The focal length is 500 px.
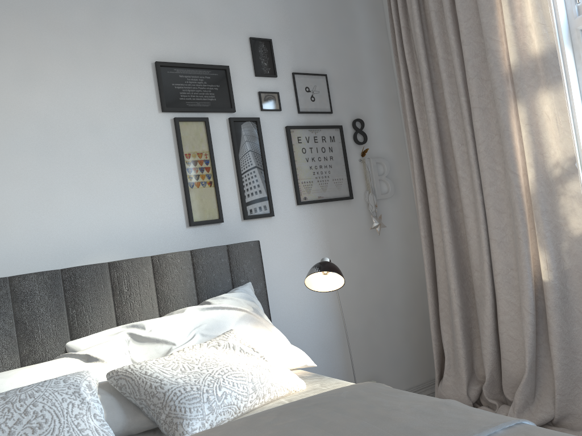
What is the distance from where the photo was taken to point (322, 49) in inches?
111

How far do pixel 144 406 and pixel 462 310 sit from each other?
1.63 metres

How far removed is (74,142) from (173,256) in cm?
62

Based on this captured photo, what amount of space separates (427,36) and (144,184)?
1.60 m

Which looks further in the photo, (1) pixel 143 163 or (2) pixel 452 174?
(2) pixel 452 174

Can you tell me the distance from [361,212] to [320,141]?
1.52 ft

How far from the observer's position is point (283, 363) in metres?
1.90

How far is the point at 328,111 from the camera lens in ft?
9.11

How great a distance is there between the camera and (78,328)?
1.86m

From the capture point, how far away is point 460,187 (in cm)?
244

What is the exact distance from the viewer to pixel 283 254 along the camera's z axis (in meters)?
2.54

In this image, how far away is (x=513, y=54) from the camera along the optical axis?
2130 mm

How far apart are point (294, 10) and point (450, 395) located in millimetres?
2163

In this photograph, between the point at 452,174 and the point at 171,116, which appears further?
the point at 452,174

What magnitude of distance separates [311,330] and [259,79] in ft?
4.30

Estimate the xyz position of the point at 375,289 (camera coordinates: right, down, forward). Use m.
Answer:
(0.48, 0.35, 2.83)

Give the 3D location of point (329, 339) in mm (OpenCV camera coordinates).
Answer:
(203, 588, 2632)

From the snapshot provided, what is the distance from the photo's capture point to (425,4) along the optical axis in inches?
101

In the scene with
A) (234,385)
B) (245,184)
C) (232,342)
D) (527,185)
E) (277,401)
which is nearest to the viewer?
(234,385)

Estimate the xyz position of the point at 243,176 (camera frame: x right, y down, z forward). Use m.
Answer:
(-0.23, -0.25, 2.46)

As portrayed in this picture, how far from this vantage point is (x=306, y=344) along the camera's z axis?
2555mm

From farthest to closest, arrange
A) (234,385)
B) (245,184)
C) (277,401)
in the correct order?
1. (245,184)
2. (277,401)
3. (234,385)
